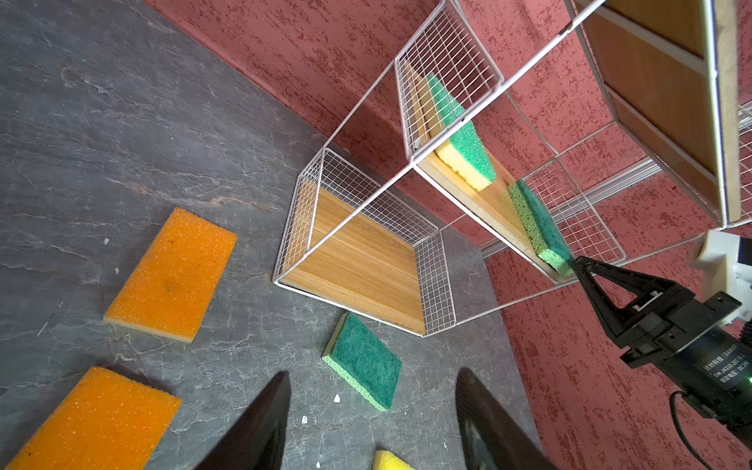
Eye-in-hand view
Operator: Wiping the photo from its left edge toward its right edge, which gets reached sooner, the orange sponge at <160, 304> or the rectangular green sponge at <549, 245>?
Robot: The orange sponge
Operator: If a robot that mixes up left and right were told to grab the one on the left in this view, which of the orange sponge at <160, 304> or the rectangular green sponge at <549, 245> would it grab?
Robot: The rectangular green sponge
